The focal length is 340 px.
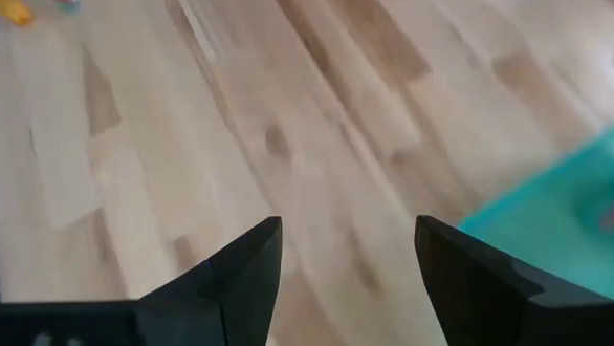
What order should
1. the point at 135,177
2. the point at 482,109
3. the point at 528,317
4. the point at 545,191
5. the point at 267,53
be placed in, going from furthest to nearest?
the point at 267,53
the point at 135,177
the point at 482,109
the point at 545,191
the point at 528,317

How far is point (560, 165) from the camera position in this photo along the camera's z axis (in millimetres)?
250

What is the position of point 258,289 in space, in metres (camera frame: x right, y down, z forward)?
(-0.011, 0.027, 0.080)

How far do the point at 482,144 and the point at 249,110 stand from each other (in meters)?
0.20

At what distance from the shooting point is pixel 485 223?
0.805 ft

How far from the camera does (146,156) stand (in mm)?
304

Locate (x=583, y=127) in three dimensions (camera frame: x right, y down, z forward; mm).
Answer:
(220, -36, 259)

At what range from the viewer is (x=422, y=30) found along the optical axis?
0.31 metres

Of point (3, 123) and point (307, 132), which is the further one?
point (3, 123)

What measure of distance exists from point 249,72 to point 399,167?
0.16 meters

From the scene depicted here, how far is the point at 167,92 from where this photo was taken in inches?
12.78

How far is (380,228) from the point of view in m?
0.26

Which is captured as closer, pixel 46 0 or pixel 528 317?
pixel 528 317

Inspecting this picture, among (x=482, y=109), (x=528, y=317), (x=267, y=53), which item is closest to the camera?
(x=528, y=317)

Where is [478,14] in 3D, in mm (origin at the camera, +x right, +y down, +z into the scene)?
(159, -148, 307)

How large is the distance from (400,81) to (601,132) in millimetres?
163

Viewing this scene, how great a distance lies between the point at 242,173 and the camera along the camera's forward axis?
0.29 m

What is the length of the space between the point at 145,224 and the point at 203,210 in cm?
5.0

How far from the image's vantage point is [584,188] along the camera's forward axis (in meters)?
0.24

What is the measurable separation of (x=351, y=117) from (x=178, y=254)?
17.8cm

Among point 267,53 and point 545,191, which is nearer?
point 545,191

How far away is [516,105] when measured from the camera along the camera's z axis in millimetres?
273

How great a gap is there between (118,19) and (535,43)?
1.347ft
